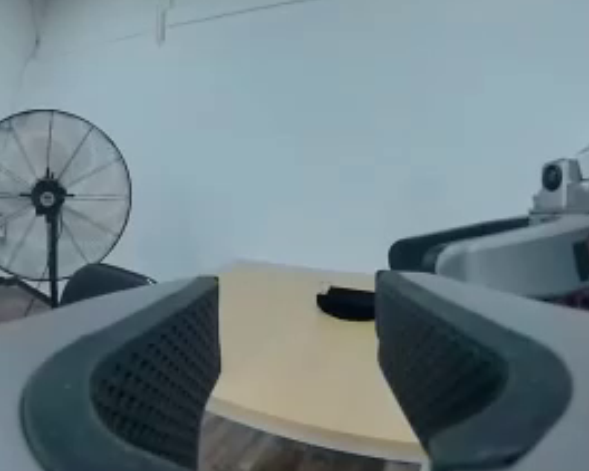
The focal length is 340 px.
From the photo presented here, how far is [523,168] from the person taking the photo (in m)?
1.326

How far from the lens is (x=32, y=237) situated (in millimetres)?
1398

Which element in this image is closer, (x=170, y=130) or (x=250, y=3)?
(x=250, y=3)

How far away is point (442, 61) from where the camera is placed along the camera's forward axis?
4.432ft

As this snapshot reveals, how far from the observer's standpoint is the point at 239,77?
1739 millimetres

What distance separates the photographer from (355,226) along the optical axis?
5.384 ft

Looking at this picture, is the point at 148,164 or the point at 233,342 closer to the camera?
the point at 233,342

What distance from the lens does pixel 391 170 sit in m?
1.537

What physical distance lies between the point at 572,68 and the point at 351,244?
1.354m

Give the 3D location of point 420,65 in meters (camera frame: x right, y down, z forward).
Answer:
(0.614, -0.777, 1.393)

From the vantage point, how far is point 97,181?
1.500m

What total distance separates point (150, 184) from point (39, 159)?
788 mm

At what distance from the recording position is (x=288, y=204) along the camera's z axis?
174.4 centimetres

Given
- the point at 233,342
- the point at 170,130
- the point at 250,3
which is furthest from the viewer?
the point at 170,130

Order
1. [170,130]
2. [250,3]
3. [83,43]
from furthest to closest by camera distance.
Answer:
[83,43] > [170,130] > [250,3]

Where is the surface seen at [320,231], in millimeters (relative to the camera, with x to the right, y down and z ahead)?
(127, -20, 1708)

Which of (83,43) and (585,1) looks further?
(83,43)

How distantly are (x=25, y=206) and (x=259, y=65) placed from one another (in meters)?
1.396

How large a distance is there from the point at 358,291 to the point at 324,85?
1.009m

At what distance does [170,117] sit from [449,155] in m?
1.631

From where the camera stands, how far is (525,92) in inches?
49.20

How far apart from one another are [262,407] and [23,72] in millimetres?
3645

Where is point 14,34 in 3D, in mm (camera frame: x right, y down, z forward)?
(-2789, -1711, 2305)
